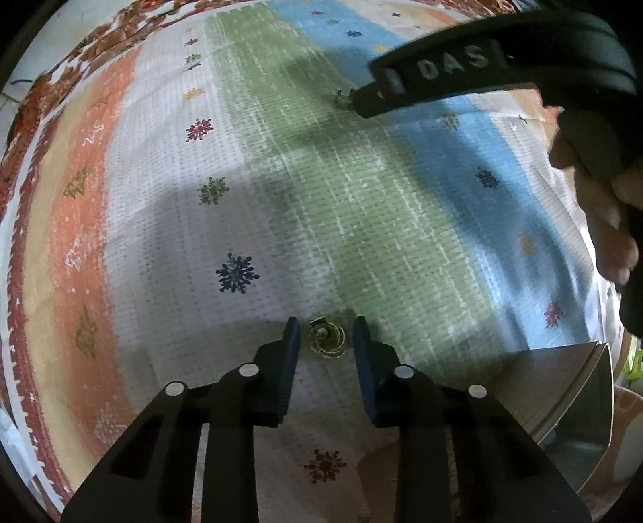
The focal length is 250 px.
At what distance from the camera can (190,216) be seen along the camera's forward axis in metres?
0.130

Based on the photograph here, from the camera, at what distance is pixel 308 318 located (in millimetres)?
121

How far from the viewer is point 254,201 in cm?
13.5

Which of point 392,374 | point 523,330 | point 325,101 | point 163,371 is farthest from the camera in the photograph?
point 325,101

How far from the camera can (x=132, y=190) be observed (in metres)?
0.131

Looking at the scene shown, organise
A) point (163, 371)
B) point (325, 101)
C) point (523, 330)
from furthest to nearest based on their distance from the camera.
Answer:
1. point (325, 101)
2. point (523, 330)
3. point (163, 371)

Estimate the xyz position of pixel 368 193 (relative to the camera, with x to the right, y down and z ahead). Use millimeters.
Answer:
(25, -43, 141)

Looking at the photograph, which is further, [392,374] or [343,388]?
[343,388]

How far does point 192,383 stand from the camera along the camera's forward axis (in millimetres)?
105

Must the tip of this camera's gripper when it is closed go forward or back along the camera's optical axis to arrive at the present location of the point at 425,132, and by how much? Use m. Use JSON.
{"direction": "forward", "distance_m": 0.027}

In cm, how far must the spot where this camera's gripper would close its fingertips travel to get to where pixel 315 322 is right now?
1.3

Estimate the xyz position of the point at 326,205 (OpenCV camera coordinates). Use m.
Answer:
(0.000, -0.034, 0.137)

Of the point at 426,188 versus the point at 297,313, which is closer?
the point at 297,313

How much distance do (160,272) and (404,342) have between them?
0.465ft

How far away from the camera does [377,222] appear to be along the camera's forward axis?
0.448 feet

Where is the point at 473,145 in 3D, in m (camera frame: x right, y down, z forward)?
(0.122, -0.099, 0.159)

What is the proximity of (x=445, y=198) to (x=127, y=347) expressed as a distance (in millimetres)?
220

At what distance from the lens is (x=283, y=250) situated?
0.421 feet

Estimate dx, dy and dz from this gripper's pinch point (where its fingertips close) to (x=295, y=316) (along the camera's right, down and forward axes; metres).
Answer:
(-0.015, -0.010, -0.010)

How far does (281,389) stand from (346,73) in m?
0.235

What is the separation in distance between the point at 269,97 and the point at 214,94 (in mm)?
53

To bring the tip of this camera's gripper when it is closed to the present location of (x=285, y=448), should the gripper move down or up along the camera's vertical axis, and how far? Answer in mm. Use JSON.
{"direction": "down", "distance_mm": 60}

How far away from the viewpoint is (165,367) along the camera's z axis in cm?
10.6

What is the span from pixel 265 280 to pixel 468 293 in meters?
0.116

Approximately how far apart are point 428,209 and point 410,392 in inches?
4.37

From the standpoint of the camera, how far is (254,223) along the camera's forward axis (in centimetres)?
13.1
